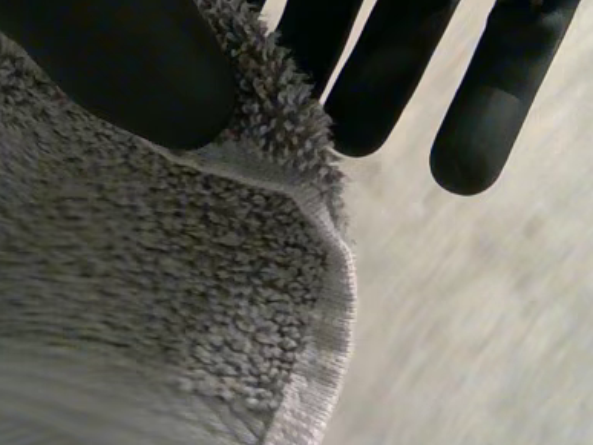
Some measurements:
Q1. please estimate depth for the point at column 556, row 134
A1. 544 millimeters

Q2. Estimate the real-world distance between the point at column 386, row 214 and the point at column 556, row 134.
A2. 180 millimeters

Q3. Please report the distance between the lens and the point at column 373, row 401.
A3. 500 millimeters

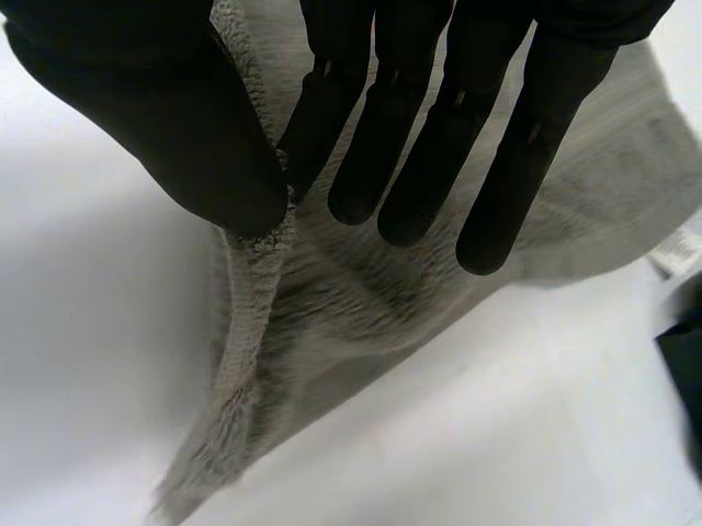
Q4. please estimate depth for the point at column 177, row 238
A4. 168 millimeters

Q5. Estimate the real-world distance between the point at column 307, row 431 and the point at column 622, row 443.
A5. 173 millimeters

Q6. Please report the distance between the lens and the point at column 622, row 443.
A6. 226 millimeters

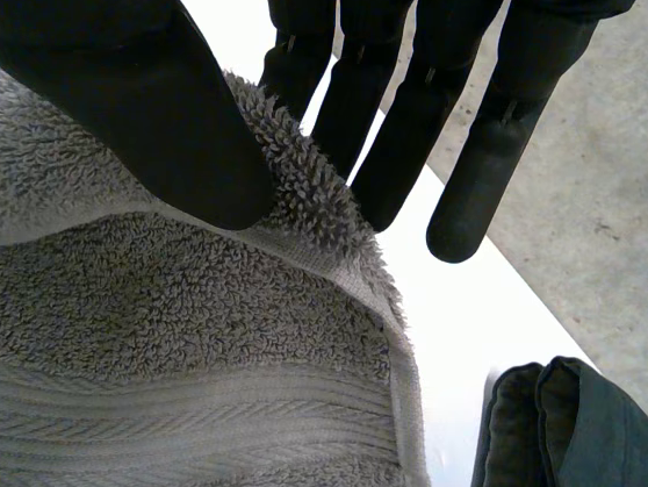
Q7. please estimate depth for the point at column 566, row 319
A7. 575 millimeters

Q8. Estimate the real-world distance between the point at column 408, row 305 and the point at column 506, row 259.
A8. 300 millimeters

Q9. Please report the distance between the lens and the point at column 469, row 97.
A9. 541 millimeters

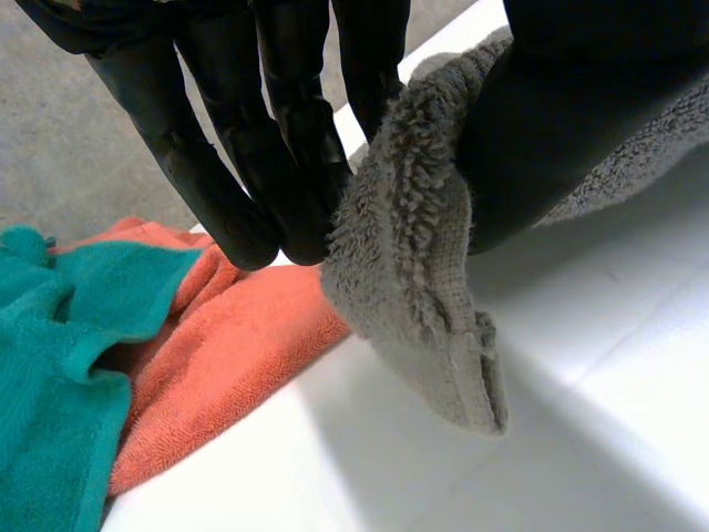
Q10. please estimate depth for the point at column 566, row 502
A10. 130 millimeters

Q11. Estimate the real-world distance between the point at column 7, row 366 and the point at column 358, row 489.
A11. 240 millimeters

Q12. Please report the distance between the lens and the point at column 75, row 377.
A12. 242 millimeters

